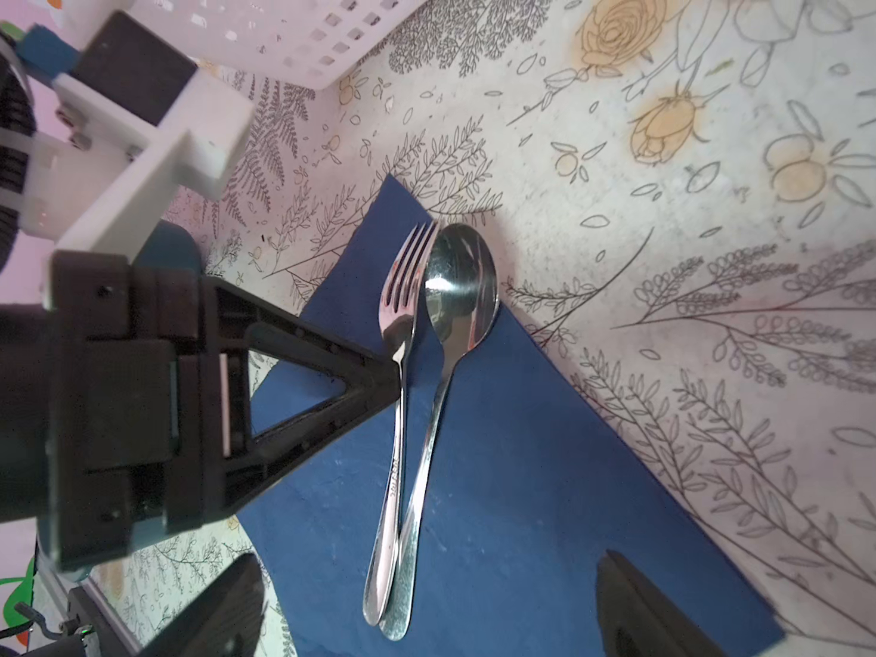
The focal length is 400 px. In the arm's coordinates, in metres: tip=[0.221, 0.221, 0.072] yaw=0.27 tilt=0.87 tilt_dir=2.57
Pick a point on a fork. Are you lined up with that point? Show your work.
Fork: pixel (406, 276)
Spot straight below the gripper: (528, 522)
Error right in the image ≈ -0.048 m
Error up in the image ≈ 0.089 m
Image right, in the arm's axes = (cos(yaw), sin(yaw)) = (cos(0.27), sin(0.27)) = (0.964, 0.267)
Image up, in the arm's axes = (-sin(yaw), cos(yaw)) = (-0.267, 0.964)
Move = error right · image right + error up · image up = -0.048 · (0.964, 0.267) + 0.089 · (-0.267, 0.964) = (-0.070, 0.073) m
Goal = tip + move = (0.221, 0.221) + (-0.070, 0.073) = (0.151, 0.294) m
Length of the move = √((-0.070)² + 0.073²) = 0.101 m
Lined up (within 0.02 m)? 0.101 ≥ 0.02, so no
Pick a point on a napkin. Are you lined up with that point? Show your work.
Napkin: pixel (541, 490)
Spot straight below the gripper: (528, 522)
Error right in the image ≈ 0.005 m
Error up in the image ≈ 0.010 m
Image right, in the arm's axes = (cos(yaw), sin(yaw)) = (cos(0.27), sin(0.27)) = (0.964, 0.267)
Image up, in the arm's axes = (-sin(yaw), cos(yaw)) = (-0.267, 0.964)
Move = error right · image right + error up · image up = 0.005 · (0.964, 0.267) + 0.010 · (-0.267, 0.964) = (0.002, 0.011) m
Goal = tip + move = (0.221, 0.221) + (0.002, 0.011) = (0.223, 0.232) m
Length of the move = √(0.002² + 0.011²) = 0.011 m
Lined up (within 0.02 m)? 0.011 < 0.02, so yes
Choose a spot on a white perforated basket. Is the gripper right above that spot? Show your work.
White perforated basket: pixel (299, 40)
Spot straight below the gripper: (528, 522)
Error right in the image ≈ -0.088 m
Error up in the image ≈ 0.196 m
Image right, in the arm's axes = (cos(yaw), sin(yaw)) = (cos(0.27), sin(0.27)) = (0.964, 0.267)
Image up, in the arm's axes = (-sin(yaw), cos(yaw)) = (-0.267, 0.964)
Move = error right · image right + error up · image up = -0.088 · (0.964, 0.267) + 0.196 · (-0.267, 0.964) = (-0.137, 0.165) m
Goal = tip + move = (0.221, 0.221) + (-0.137, 0.165) = (0.084, 0.386) m
Length of the move = √((-0.137)² + 0.165²) = 0.214 m
Lined up (within 0.02 m)? 0.214 ≥ 0.02, so no
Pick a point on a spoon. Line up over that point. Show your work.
Spoon: pixel (461, 296)
Spot straight below the gripper: (528, 522)
Error right in the image ≈ -0.020 m
Error up in the image ≈ 0.077 m
Image right, in the arm's axes = (cos(yaw), sin(yaw)) = (cos(0.27), sin(0.27)) = (0.964, 0.267)
Image up, in the arm's axes = (-sin(yaw), cos(yaw)) = (-0.267, 0.964)
Move = error right · image right + error up · image up = -0.020 · (0.964, 0.267) + 0.077 · (-0.267, 0.964) = (-0.040, 0.069) m
Goal = tip + move = (0.221, 0.221) + (-0.040, 0.069) = (0.181, 0.290) m
Length of the move = √((-0.040)² + 0.069²) = 0.080 m
Lined up to begin with (within 0.02 m)? 0.080 ≥ 0.02, so no
